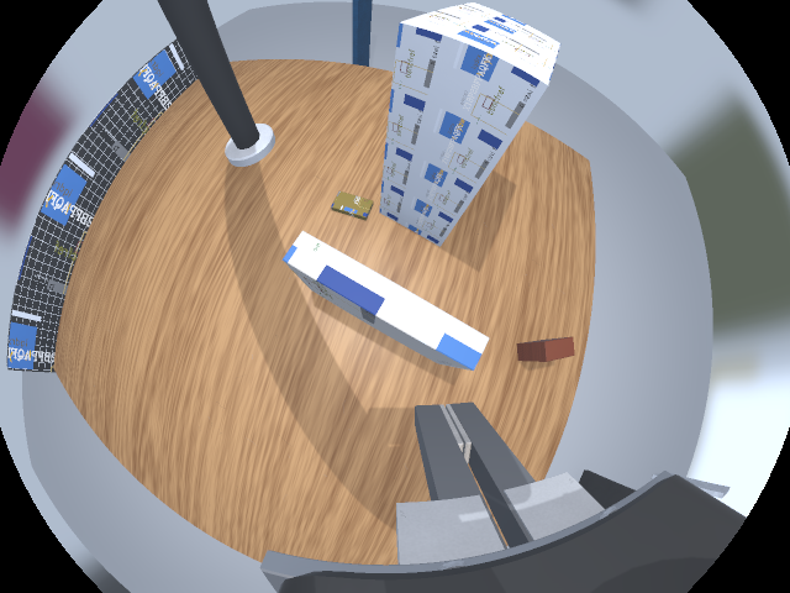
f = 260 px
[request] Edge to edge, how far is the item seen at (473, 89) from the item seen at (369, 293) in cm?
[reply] 10.5
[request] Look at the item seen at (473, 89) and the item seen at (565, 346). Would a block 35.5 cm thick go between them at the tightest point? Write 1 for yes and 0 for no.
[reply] 0
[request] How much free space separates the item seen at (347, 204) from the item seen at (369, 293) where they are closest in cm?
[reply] 8.2
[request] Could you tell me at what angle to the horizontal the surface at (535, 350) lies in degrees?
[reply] 90
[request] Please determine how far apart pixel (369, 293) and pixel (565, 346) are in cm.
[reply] 24.1
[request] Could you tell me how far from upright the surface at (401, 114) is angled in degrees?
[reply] 0
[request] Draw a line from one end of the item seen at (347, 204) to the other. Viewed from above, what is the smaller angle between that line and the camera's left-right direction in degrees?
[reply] 18
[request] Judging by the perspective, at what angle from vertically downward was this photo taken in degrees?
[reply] 13
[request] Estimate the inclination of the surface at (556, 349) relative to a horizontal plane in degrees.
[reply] 0
